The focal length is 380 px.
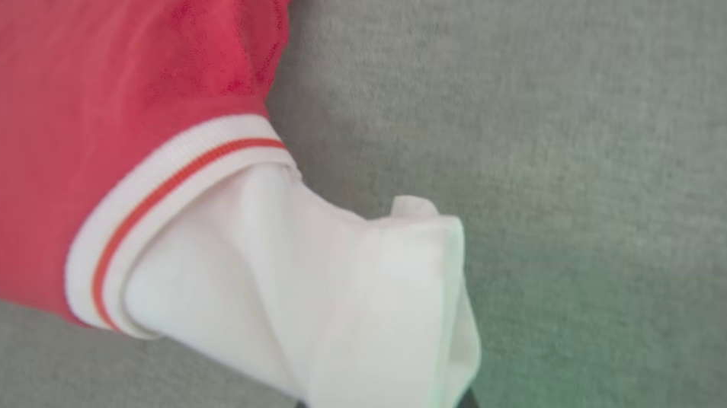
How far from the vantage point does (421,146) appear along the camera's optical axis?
0.419ft

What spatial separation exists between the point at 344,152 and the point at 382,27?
50 mm

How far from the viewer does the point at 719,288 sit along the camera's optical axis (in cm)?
10.3

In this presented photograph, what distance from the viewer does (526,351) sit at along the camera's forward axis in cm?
11.1

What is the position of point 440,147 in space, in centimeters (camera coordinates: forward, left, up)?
(12.6, -2.6, 1.9)

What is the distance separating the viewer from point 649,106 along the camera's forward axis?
0.376ft

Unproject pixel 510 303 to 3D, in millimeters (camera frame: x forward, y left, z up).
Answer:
(114, -45, -30)

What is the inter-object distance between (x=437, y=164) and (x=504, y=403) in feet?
0.25

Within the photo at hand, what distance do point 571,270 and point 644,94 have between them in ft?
0.20

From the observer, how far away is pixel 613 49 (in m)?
0.12

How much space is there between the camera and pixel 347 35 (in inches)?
5.60

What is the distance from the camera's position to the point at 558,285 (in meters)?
0.11

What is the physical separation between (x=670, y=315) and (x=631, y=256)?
0.02 m

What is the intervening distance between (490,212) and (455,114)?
35 millimetres

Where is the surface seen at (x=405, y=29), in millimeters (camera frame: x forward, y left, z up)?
(137, -15, 64)

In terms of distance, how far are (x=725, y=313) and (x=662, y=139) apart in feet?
0.17

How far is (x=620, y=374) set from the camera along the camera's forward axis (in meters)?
0.10

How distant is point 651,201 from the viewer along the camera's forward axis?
110 mm
